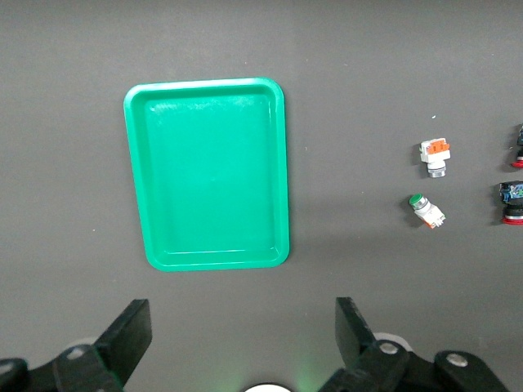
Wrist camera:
Input: For a two-finger grasp, how wide is the green tray? Use centimeters.
Output: 26.2 cm
Input: From where this photo was taken, how far away is the green tray? Use centimeters.
Output: 55.5 cm
